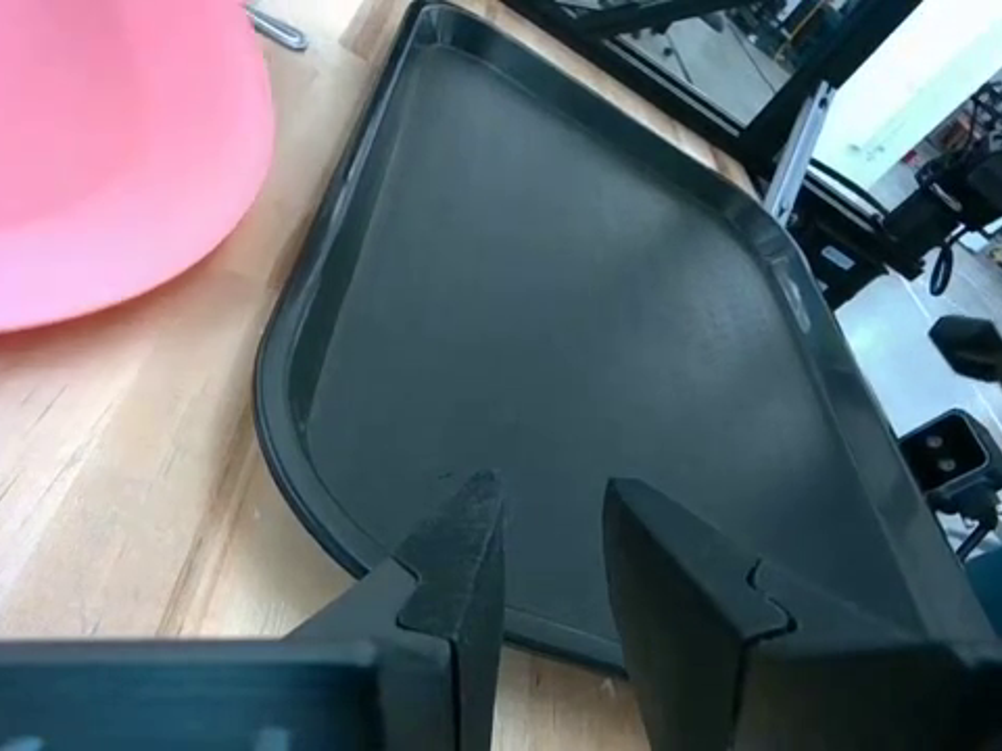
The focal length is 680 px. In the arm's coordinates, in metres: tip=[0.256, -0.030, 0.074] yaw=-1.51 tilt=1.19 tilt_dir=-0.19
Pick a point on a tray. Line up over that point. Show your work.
Tray: pixel (614, 355)
Spot straight below the gripper: (367, 659)
Gap right in the picture ≈ 0.089 m
Gap up in the picture ≈ 0.143 m
Picture right, in the arm's axes = (cos(yaw), sin(yaw)) = (cos(-1.51), sin(-1.51)) = (0.061, -0.998)
Picture up, in the arm's axes = (-sin(yaw), cos(yaw)) = (0.998, 0.061)
Move = gap right × picture right + gap up × picture up = 0.089 × (0.061, -0.998) + 0.143 × (0.998, 0.061) = (0.148, -0.080) m
Target = tip + move = (0.256, -0.030) + (0.148, -0.080) = (0.404, -0.110) m
Length of the move = √(0.148² + (-0.080)²) = 0.168 m
Already lined up (within 0.02 m)? 0.168 ≥ 0.02, so no
